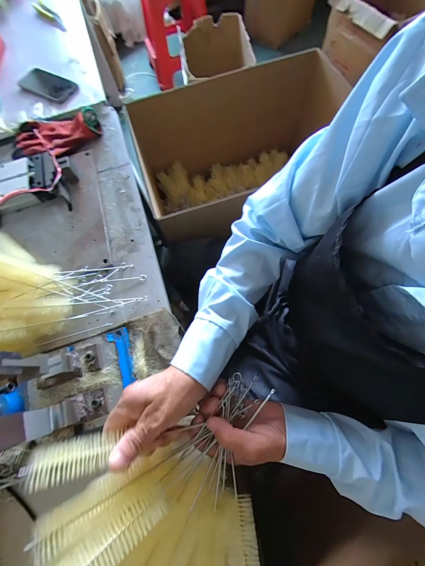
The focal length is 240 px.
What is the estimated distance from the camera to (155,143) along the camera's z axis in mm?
862

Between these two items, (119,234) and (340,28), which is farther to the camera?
(340,28)

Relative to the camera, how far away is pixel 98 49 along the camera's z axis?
1.44 metres

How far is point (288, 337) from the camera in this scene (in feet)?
1.46

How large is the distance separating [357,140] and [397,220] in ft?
0.25

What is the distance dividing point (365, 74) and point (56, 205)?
583 millimetres

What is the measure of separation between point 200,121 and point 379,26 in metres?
1.07

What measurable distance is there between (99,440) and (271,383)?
0.33 meters

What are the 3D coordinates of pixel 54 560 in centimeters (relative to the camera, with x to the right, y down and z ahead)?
(-13.8, 24.2, 20.9)

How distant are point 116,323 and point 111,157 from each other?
15.80 inches

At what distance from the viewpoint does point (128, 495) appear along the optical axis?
24.9 cm

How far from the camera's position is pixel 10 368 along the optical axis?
0.26 m

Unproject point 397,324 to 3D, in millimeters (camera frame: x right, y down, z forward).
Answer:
(170, 39, 221)

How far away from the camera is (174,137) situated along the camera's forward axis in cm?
84.7

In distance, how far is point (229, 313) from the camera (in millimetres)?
313

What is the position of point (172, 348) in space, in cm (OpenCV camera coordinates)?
(-6.9, 11.3, 41.5)

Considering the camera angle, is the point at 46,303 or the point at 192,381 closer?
the point at 192,381

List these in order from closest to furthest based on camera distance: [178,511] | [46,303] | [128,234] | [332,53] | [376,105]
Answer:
[376,105]
[178,511]
[46,303]
[128,234]
[332,53]

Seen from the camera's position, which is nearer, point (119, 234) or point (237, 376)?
point (237, 376)

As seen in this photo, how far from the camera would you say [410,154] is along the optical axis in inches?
7.30

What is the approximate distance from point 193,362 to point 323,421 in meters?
0.20

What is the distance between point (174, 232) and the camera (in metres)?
0.59

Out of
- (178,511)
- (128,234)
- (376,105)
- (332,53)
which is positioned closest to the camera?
(376,105)
